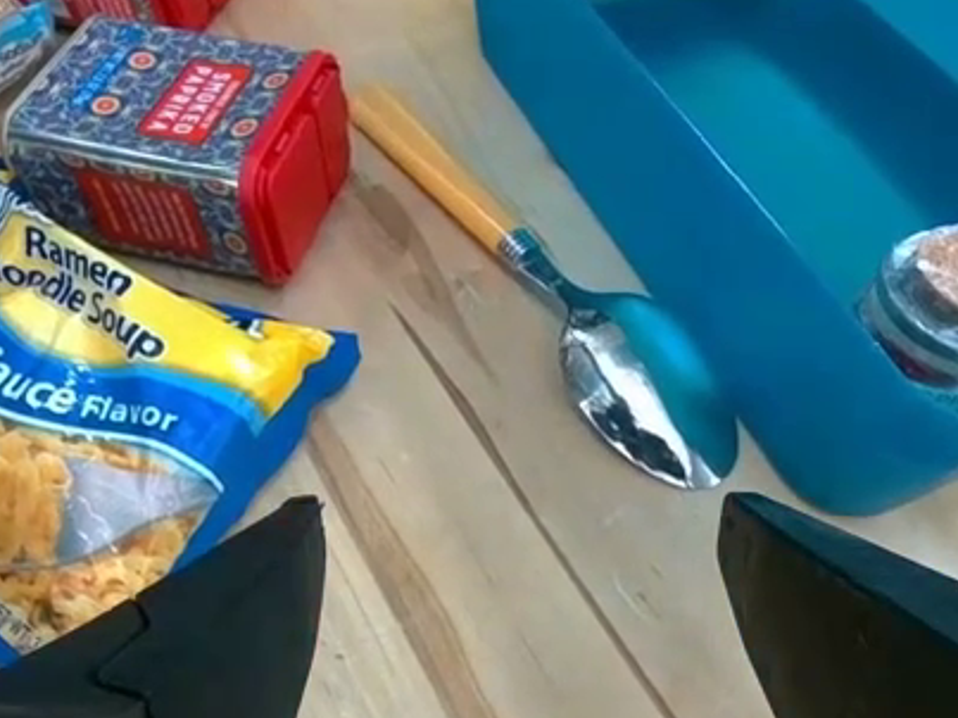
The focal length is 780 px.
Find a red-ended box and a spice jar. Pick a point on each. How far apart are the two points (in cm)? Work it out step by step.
Red-ended box: at (174, 134), depth ≈ 21.9 cm
Spice jar: at (956, 317), depth ≈ 17.3 cm
Difference in the image plane ≈ 20.1 cm
Depth difference = 21.9 - 17.3 = 4.6 cm
Distance = √(difference in the image plane² + depth difference²) = √(20.1² + 4.6²) = 20.6 cm
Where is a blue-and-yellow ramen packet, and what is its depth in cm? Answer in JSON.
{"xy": [5, 412], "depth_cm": 18.4}
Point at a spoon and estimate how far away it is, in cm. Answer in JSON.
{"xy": [640, 379], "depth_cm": 22.2}
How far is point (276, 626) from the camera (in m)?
0.084
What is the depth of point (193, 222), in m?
0.225
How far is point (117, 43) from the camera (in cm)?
23.9
